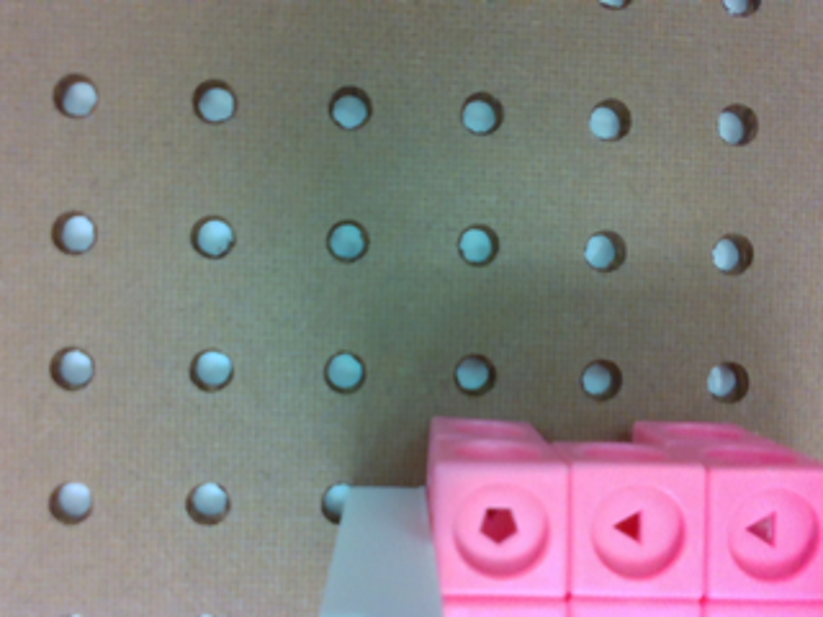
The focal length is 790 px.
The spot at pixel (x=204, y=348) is 0 cm above the table.
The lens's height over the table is 15 cm.
